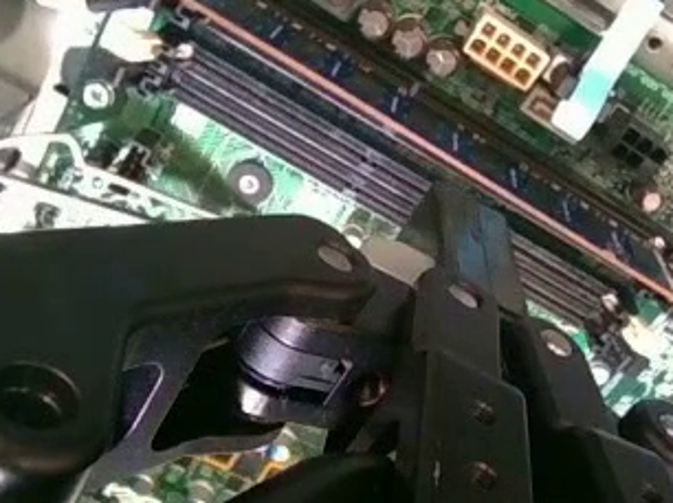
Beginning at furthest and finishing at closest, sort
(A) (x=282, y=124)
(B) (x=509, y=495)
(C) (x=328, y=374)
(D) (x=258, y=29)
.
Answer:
(A) (x=282, y=124) > (D) (x=258, y=29) > (C) (x=328, y=374) > (B) (x=509, y=495)

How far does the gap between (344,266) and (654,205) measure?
0.413 ft

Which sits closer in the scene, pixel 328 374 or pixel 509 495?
pixel 509 495

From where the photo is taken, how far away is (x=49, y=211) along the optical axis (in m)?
0.23

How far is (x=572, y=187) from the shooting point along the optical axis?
0.707 feet

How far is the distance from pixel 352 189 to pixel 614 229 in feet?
0.22

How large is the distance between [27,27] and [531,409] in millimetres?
176

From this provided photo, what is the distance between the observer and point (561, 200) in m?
0.20

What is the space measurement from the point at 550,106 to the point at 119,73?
10.1 cm

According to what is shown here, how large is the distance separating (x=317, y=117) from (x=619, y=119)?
0.248ft

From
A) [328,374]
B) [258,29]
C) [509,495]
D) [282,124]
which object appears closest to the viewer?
[509,495]

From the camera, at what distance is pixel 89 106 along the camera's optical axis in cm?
22.8

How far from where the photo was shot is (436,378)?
9.5 cm

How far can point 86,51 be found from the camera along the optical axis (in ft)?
0.75

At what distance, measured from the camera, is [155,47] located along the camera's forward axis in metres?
0.21

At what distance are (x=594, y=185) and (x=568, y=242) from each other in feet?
0.06

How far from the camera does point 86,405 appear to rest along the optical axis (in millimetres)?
73

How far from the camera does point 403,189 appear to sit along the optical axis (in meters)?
0.22

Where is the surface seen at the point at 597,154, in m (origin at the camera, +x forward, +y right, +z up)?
(0.219, 0.067, 0.025)

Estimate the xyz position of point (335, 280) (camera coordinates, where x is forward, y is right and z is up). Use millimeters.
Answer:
(110, 0, -4)

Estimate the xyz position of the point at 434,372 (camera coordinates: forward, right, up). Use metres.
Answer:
(0.096, 0.011, -0.013)

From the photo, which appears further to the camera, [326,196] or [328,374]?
[326,196]

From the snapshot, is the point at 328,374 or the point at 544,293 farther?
the point at 544,293
